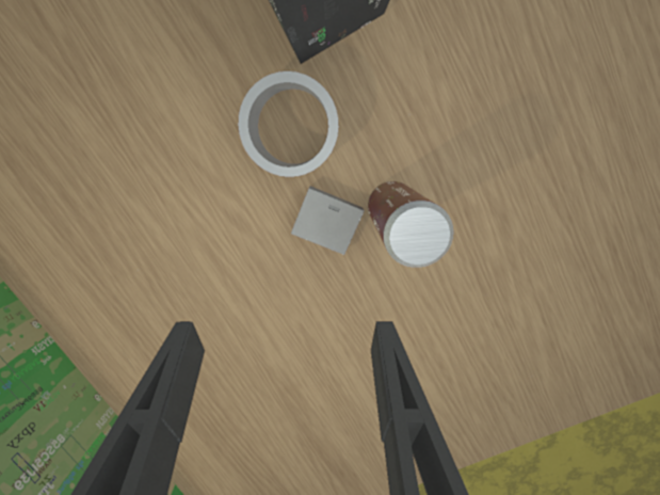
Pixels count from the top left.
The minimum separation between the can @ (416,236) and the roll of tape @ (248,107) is 2.5 inches.
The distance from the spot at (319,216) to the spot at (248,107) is 5.1 inches.
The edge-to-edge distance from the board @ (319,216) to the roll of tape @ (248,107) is 0.7 inches.
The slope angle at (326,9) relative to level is 90 deg.
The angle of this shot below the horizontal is 73 deg.
